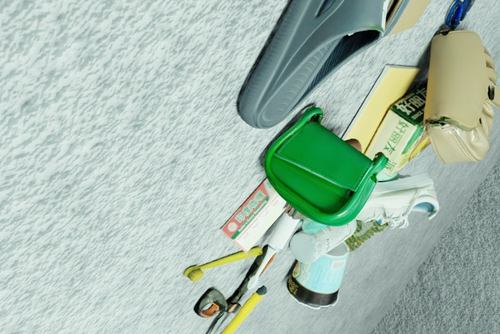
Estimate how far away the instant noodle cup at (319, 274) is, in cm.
121.1
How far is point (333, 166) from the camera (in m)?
0.743
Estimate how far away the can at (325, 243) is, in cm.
114.2
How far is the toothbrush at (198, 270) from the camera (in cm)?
89.6
